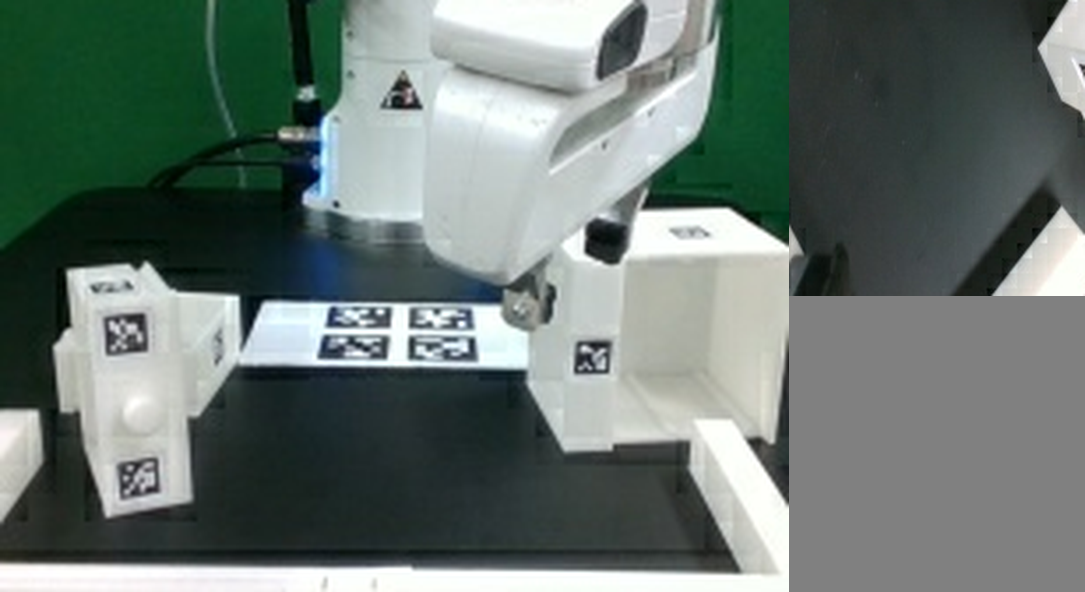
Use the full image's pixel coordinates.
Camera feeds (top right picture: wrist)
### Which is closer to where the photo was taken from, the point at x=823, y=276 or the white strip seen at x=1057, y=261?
the point at x=823, y=276

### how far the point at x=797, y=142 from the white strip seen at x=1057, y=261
17.2 centimetres

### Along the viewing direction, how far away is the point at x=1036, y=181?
21.2 centimetres

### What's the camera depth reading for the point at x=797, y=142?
19.5 centimetres

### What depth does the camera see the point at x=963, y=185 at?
20.8 centimetres

